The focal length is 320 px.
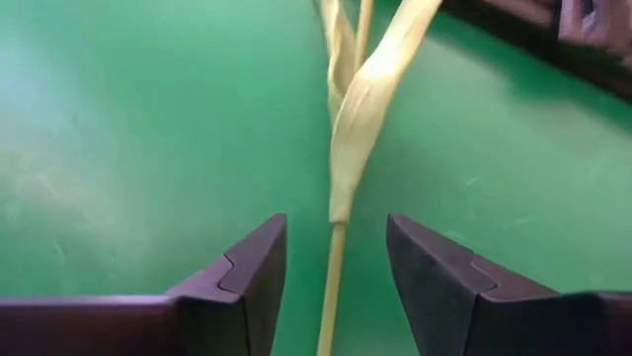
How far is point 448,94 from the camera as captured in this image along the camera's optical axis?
14.5 centimetres

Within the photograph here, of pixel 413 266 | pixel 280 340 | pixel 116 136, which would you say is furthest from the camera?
pixel 116 136

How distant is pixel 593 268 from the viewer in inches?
4.83

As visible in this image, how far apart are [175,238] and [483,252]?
0.403 ft

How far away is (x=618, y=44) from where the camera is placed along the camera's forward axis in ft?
0.421

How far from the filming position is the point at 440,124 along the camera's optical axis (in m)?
0.141

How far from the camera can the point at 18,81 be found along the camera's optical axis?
150 millimetres

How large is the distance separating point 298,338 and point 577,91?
0.532ft

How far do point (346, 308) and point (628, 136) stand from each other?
0.143m

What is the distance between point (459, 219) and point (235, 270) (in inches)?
3.86

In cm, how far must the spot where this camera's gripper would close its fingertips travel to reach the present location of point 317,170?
3.5

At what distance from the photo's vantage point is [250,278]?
63 millimetres

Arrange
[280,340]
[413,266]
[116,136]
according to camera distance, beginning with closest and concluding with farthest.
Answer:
[413,266]
[280,340]
[116,136]

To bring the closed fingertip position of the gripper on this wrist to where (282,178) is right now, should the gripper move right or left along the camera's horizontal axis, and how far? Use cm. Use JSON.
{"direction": "left", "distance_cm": 2.4}

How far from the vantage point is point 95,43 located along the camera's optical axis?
0.156 m

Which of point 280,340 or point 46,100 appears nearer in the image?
point 280,340

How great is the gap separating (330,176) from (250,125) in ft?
0.139

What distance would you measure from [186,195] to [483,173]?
0.410ft

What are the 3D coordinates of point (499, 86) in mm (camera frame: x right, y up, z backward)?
(85, 40, -146)

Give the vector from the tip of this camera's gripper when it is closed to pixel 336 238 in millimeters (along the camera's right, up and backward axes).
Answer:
(-2, -7, -19)

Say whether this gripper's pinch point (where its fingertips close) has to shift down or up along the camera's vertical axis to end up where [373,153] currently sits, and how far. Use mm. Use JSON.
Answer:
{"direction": "up", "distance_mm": 27}

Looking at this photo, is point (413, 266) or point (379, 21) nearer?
point (413, 266)

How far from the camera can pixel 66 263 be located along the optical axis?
4.98 inches

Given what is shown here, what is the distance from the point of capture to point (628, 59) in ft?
0.423

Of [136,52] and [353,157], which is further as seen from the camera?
[136,52]

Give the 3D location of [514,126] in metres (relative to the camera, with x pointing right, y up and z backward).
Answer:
(0.089, 0.021, -0.140)

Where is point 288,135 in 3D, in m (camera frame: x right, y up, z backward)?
(-0.011, 0.017, -0.140)
